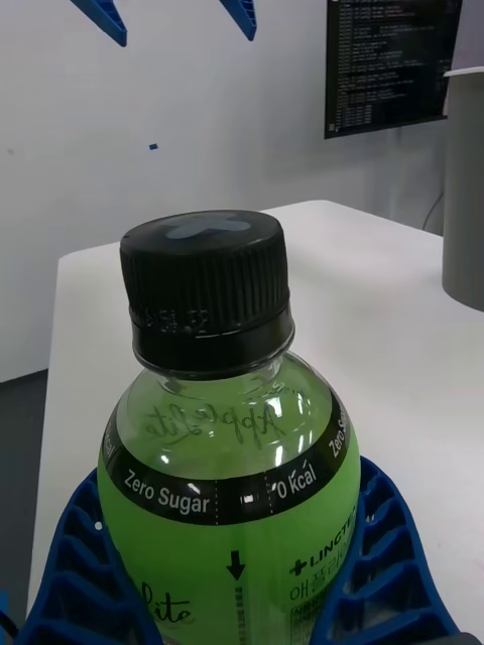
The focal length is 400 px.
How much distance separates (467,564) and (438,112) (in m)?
1.813

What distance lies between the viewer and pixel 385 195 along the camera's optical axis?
2.063 m

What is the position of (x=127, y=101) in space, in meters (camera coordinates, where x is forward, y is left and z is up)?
(1.440, 0.406, 0.826)

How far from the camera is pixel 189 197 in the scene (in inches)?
66.36

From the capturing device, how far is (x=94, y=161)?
4.884 ft

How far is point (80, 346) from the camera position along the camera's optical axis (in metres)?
0.454

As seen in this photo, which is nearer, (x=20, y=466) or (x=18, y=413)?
(x=20, y=466)

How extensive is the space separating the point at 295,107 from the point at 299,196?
0.381 metres

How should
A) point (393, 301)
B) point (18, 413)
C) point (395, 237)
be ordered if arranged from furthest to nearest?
point (18, 413) → point (395, 237) → point (393, 301)

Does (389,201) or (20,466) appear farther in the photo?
(389,201)

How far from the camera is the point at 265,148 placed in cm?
171.3

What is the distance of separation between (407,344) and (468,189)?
0.164 meters

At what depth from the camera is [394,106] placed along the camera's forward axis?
4.858ft

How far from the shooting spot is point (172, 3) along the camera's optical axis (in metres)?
1.353

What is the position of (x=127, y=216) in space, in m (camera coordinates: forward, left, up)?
(1.626, 0.455, 0.451)

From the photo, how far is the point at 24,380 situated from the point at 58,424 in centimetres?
168.3

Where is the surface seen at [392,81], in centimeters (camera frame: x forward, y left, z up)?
(142.9, -56.4, 89.5)

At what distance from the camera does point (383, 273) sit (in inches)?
21.21

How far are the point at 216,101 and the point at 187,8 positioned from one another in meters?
0.304

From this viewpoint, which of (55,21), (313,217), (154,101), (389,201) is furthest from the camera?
(389,201)

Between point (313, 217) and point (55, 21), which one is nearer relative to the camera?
point (313, 217)

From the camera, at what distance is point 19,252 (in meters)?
1.537

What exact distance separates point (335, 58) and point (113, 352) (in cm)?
135.3
